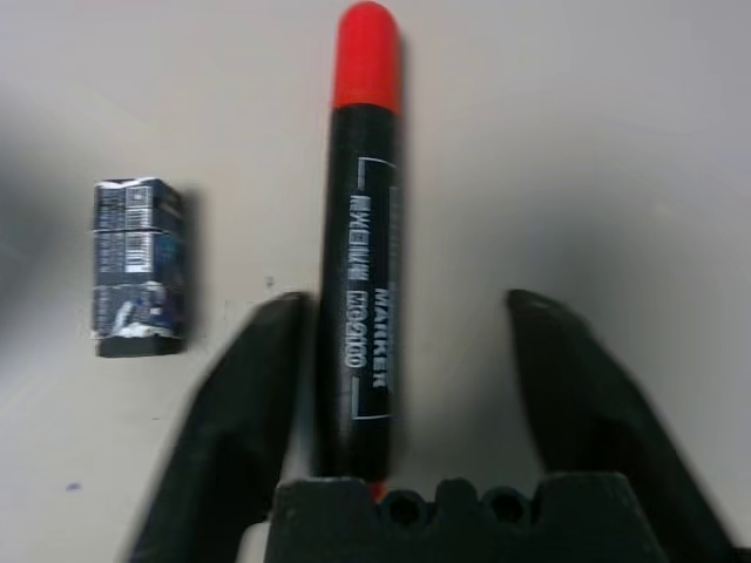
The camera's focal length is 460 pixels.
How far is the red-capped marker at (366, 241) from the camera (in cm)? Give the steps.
True size ≈ 1.8 cm
Edges: (325, 240), (400, 243)
Size in pixels = √((400 − 325)² + (243 − 240)²) = 75 px
Distance from the camera = focal length × true size / size in pixels = 460 × 1.8 / 75 = 11.0 cm
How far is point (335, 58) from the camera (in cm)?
12.9
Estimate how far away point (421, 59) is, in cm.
12.9
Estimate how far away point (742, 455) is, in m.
0.110
